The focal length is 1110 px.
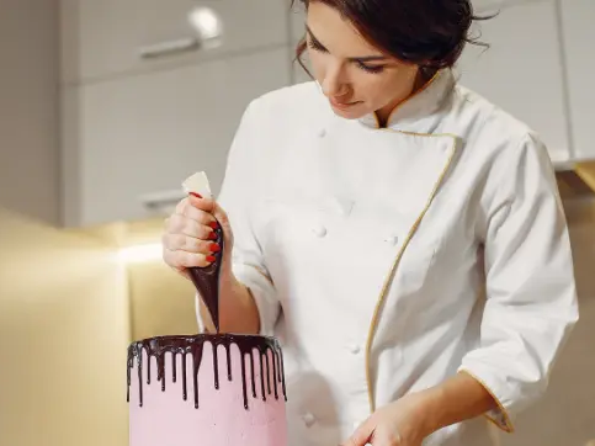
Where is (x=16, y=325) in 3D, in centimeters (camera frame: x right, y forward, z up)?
(-54, 212, -20)

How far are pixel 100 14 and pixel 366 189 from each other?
4.32 ft

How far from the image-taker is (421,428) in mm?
1021

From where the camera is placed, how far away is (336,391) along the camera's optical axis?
1165 millimetres

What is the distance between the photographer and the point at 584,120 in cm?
199

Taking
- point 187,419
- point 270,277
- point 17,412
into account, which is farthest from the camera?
point 17,412

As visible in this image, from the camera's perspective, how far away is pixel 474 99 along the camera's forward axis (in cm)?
125

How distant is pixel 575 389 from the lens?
7.15ft

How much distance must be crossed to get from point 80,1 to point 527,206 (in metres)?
1.47

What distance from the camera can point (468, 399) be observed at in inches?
42.1

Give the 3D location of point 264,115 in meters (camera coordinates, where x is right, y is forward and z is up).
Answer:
(-0.04, 1.30, 0.13)

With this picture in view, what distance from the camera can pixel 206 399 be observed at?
920 millimetres

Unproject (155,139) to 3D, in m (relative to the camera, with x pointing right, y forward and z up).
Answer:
(-0.29, 2.26, 0.17)

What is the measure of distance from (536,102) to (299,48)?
92 cm

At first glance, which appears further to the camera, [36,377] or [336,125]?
[36,377]

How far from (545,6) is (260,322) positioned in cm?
110

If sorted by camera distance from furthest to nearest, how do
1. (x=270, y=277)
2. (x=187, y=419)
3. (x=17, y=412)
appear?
(x=17, y=412) → (x=270, y=277) → (x=187, y=419)

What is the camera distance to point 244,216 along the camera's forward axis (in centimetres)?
126

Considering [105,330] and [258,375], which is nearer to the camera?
[258,375]

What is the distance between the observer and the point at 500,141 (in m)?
1.19

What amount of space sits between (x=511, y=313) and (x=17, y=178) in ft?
4.30

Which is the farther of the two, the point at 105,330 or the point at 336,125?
the point at 105,330

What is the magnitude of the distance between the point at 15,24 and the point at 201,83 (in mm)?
404
